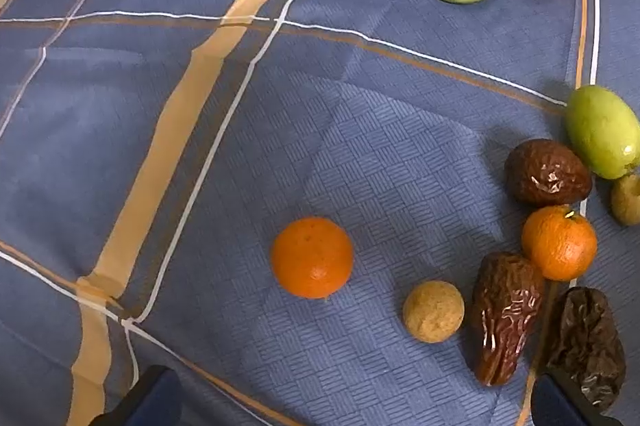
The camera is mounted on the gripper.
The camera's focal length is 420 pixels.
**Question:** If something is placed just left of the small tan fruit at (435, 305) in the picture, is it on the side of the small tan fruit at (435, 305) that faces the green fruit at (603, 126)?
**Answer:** No.

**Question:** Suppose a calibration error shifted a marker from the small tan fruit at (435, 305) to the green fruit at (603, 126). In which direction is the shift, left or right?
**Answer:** Right.

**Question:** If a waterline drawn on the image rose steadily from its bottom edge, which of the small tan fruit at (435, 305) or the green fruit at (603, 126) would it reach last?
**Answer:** The green fruit.

